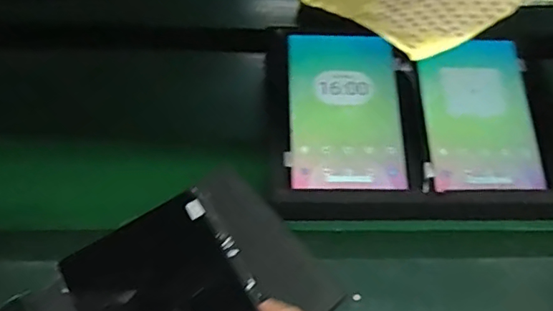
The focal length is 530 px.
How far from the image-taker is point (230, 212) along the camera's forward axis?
0.613m

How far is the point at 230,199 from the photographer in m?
0.623

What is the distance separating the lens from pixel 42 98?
90.8 cm

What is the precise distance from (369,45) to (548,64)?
0.285m

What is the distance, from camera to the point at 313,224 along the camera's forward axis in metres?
0.655

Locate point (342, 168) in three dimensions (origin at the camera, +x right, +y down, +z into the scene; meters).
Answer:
(0.086, 0.016, 0.691)

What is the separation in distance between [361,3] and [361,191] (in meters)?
0.351

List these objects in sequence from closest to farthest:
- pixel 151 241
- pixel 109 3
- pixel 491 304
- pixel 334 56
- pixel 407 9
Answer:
pixel 407 9 < pixel 151 241 < pixel 491 304 < pixel 334 56 < pixel 109 3

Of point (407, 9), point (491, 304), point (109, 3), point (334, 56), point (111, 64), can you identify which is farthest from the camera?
point (109, 3)

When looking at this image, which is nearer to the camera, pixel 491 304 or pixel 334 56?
pixel 491 304

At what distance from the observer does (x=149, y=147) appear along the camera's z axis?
2.631 ft

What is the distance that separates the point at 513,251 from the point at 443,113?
8.05 inches

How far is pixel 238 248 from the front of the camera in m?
0.593

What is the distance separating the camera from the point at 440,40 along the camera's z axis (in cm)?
36.3

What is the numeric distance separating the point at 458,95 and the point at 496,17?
42.5 cm

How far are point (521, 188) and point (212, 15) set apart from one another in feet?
2.526

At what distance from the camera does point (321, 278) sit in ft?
2.059

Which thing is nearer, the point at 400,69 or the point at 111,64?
the point at 400,69

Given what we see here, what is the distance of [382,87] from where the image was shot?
2.449 feet

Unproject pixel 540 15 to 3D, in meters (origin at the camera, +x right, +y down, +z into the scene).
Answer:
(0.492, -0.261, 0.981)

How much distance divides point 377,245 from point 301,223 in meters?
0.102

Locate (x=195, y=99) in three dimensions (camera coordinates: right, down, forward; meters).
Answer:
(-0.130, -0.090, 0.840)
